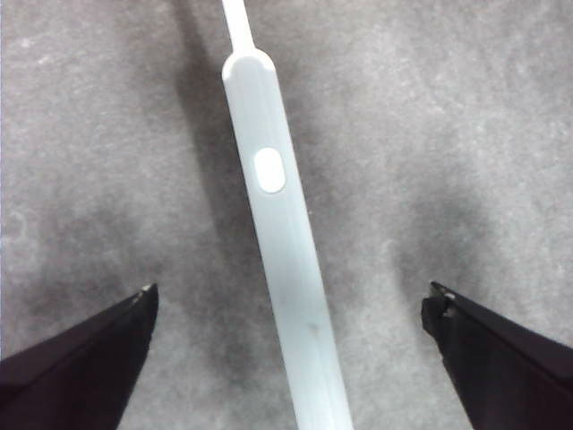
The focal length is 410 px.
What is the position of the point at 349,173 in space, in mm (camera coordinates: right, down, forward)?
(22, -17, 162)

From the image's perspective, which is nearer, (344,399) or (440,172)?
(344,399)

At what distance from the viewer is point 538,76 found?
17.3 cm

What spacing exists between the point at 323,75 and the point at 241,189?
0.192 ft

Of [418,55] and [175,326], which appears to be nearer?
[175,326]

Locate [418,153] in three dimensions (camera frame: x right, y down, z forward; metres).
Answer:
(0.051, -0.025, 0.165)

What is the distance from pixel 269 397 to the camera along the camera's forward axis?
14.8cm

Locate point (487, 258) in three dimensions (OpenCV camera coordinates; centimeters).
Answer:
(7.6, 1.7, 15.9)

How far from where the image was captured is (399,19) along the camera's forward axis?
0.572 ft

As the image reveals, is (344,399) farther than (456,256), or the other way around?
(456,256)

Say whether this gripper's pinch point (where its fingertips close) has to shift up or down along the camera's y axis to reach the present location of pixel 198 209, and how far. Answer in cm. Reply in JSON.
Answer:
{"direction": "up", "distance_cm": 2.9}

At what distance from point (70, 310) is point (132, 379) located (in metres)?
0.05

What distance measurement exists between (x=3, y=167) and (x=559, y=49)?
23.3 centimetres

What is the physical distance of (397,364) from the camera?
0.15 meters

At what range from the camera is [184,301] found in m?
0.15

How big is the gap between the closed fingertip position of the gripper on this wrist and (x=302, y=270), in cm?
1.2

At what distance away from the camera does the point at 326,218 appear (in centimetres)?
15.8

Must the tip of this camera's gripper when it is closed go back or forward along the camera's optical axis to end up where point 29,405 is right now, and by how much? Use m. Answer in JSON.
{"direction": "back", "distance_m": 0.056}

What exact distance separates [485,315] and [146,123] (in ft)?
0.45

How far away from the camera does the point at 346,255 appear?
0.513 ft

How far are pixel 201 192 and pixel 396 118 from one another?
8.4 cm

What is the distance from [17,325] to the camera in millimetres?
147

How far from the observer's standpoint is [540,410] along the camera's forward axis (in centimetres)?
8.3

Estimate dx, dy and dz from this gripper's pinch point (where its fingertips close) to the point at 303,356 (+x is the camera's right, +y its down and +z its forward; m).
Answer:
(0.003, 0.020, 0.004)

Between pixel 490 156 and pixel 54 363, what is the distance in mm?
163
